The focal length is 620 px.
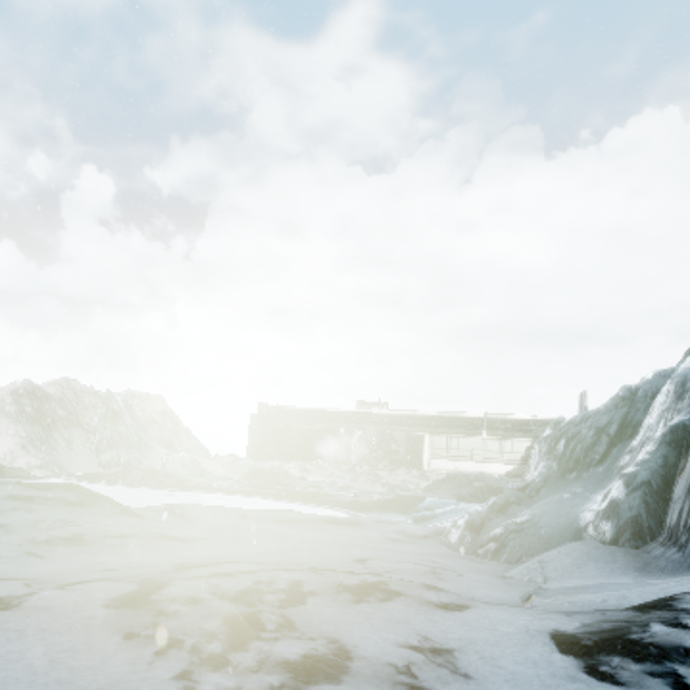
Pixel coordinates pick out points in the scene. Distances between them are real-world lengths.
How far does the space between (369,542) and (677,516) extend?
5942mm

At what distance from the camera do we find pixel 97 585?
20.1 ft

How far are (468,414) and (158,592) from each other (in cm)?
4532

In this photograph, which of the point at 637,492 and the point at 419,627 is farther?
the point at 637,492

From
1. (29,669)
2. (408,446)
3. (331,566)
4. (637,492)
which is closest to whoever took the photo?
(29,669)

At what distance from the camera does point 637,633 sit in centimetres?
562

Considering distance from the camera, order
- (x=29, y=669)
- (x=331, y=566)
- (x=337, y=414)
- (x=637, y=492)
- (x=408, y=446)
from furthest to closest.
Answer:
(x=337, y=414)
(x=408, y=446)
(x=637, y=492)
(x=331, y=566)
(x=29, y=669)

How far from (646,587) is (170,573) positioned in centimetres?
564

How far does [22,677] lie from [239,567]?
3680mm

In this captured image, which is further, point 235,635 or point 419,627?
point 419,627

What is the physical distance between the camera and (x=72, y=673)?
3.95 m

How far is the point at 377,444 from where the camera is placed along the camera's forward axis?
183 feet

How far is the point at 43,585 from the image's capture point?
245 inches

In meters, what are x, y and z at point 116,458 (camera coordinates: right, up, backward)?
(-13.75, -6.95, -34.59)

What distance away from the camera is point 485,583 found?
941 cm

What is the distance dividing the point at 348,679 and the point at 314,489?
28.6 metres

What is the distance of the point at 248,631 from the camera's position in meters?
4.77

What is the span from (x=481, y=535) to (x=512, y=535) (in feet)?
2.76

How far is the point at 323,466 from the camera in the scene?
46.4m

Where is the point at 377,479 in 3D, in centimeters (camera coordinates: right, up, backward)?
(187, -915, -4090)

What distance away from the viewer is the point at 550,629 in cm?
589

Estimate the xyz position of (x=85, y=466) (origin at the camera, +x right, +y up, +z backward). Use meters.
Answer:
(-15.06, -7.16, -33.13)
